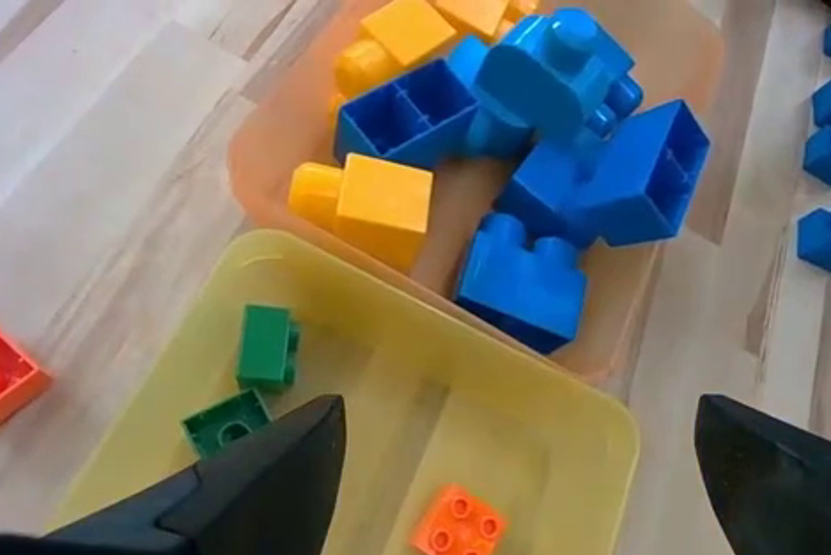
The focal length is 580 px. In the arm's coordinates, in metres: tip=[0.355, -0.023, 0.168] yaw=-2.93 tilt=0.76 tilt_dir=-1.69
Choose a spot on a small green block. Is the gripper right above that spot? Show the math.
Small green block: at (270, 330)
Where the gripper would land: (383, 494)
Offset right in the picture ≈ -0.056 m
Offset up in the picture ≈ 0.062 m
Picture right, in the arm's axes = (cos(yaw), sin(yaw)) = (cos(-2.93), sin(-2.93)) = (-0.978, -0.210)
Picture up, in the arm's axes = (-sin(yaw), cos(yaw)) = (0.210, -0.978)
Move = offset right × picture right + offset up × picture up = -0.056 × (-0.978, -0.210) + 0.062 × (0.210, -0.978) = (0.068, -0.049) m
New position = tip + move = (0.355, -0.023) + (0.068, -0.049) = (0.423, -0.072) m
Length of the move = √(0.068² + (-0.049)²) = 0.084 m
Lined up (within 0.02 m)? 0.084 ≥ 0.02, so no
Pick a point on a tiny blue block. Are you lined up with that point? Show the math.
Tiny blue block: at (826, 231)
Where the gripper would land: (383, 494)
Offset right in the picture ≈ 0.289 m
Offset up in the picture ≈ 0.175 m
Picture right, in the arm's axes = (cos(yaw), sin(yaw)) = (cos(-2.93), sin(-2.93)) = (-0.978, -0.210)
Picture up, in the arm's axes = (-sin(yaw), cos(yaw)) = (0.210, -0.978)
Move = offset right × picture right + offset up × picture up = 0.289 × (-0.978, -0.210) + 0.175 × (0.210, -0.978) = (-0.246, -0.232) m
New position = tip + move = (0.355, -0.023) + (-0.246, -0.232) = (0.109, -0.255) m
Length of the move = √((-0.246)² + (-0.232)²) = 0.338 m
Lined up (within 0.02 m)? 0.338 ≥ 0.02, so no
